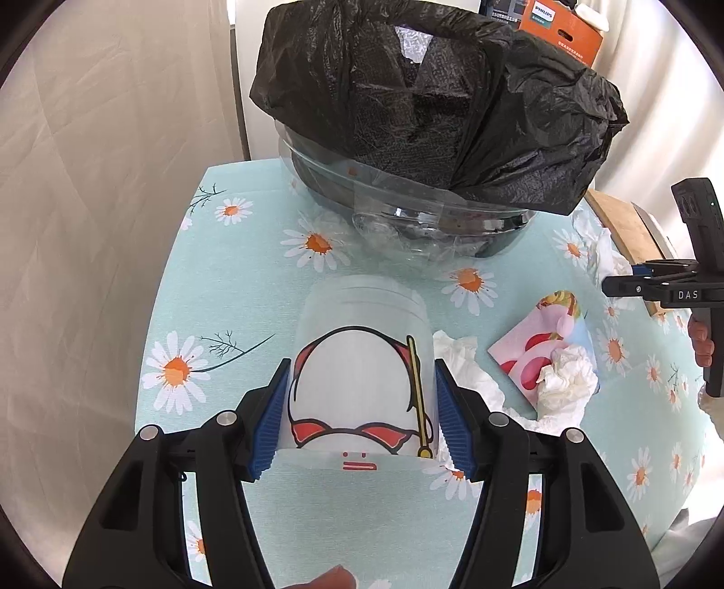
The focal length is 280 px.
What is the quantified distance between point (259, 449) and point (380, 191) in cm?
12.7

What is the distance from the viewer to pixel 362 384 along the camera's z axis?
0.292 feet

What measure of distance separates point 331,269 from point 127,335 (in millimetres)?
412

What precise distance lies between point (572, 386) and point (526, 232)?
197 mm

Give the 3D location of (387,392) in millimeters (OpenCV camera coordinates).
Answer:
(9, 32, 88)

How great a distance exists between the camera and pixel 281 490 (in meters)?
0.134

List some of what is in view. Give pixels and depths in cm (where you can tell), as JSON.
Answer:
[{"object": "black trash bag", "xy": [435, 104], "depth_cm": 8.6}, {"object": "colourful wrapper", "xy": [539, 344], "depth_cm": 16.9}, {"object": "clear plastic cup", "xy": [362, 362]}, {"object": "orange box", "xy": [561, 26]}]

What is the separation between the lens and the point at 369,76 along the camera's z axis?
0.285 ft

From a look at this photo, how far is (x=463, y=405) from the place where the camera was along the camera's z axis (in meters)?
0.085

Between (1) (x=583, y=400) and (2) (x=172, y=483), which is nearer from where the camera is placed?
(2) (x=172, y=483)

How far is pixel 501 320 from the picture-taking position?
0.690 ft

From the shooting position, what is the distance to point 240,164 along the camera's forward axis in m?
0.295

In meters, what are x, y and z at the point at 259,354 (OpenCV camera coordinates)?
(-0.070, 0.041, 0.180)

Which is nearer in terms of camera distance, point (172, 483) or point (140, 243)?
point (172, 483)

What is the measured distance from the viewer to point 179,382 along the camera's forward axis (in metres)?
0.161

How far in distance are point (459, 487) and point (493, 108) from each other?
20.6 centimetres

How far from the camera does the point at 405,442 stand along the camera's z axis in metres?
0.080

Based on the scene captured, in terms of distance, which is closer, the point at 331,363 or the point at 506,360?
the point at 331,363
